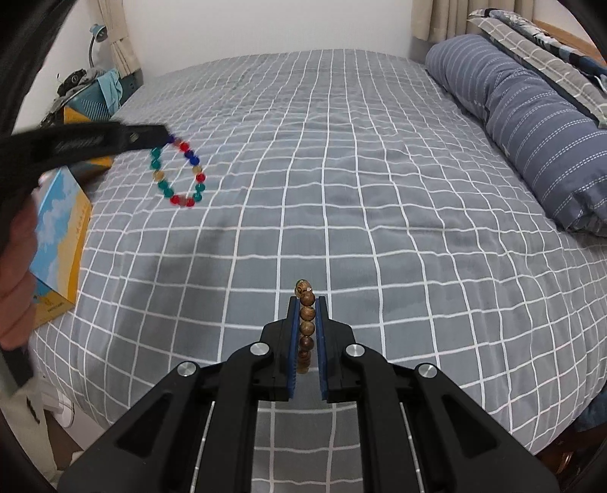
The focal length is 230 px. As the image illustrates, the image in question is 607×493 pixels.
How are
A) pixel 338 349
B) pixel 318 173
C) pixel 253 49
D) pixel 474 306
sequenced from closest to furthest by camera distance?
1. pixel 338 349
2. pixel 474 306
3. pixel 318 173
4. pixel 253 49

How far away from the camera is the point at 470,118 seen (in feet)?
1.678

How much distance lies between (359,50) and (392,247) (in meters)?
1.052

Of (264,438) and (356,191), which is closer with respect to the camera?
(264,438)

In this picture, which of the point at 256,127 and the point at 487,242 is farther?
the point at 256,127

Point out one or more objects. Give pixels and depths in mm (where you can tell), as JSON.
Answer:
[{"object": "grey checked bedspread", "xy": [342, 190], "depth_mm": 295}, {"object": "teal bin", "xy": [95, 102]}, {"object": "wooden bead bracelet", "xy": [306, 322]}]

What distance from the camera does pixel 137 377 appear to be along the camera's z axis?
0.519 ft

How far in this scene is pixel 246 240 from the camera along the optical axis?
9.87 inches

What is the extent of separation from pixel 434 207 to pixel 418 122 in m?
0.322

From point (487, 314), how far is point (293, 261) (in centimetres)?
21.9

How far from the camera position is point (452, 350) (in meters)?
0.173

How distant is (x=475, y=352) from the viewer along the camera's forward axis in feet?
0.550

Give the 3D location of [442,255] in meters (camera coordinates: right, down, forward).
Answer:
(0.150, 0.009, 0.234)

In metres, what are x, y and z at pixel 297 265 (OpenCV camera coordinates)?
(-0.011, 0.018, 0.233)

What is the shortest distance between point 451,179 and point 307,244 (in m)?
0.258

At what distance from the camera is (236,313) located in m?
0.205

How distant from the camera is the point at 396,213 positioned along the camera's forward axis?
0.270 metres

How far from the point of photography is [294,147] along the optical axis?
373mm
